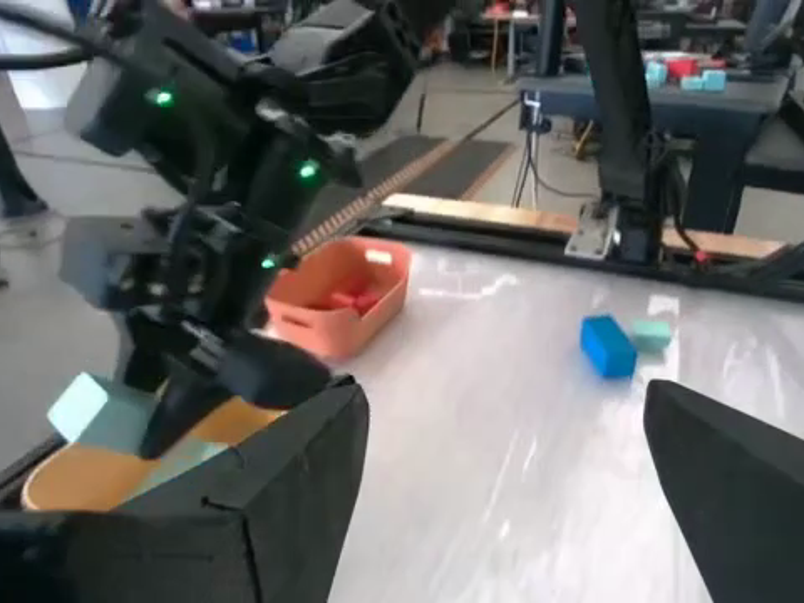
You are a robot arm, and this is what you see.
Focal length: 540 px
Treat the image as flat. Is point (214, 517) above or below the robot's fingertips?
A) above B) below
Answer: B
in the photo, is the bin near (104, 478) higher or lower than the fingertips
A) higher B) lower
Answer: B
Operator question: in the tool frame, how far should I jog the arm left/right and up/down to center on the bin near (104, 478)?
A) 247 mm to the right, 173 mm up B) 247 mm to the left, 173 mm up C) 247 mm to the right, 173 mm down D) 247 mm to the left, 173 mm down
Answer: D
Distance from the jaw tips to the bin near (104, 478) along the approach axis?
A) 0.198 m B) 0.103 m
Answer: A
